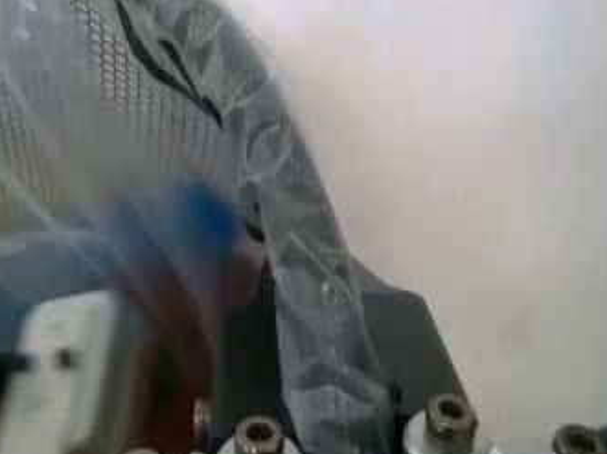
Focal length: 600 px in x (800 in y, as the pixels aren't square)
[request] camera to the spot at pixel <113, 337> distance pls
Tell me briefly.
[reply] The spot at pixel <113, 337> sits about 0.183 meters away.
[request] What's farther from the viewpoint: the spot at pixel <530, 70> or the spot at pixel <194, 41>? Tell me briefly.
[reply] The spot at pixel <530, 70> sits farther back.
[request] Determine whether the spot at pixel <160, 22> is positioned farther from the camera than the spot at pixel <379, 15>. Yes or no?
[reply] no
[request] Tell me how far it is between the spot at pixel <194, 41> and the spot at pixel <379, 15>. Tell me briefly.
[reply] Just about 0.330 meters.
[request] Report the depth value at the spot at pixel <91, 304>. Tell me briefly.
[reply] Approximately 0.180 meters.
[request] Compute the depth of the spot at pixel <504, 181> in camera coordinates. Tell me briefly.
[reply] About 0.466 meters from the camera.
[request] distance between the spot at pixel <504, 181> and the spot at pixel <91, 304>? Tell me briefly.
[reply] 0.360 meters or so.
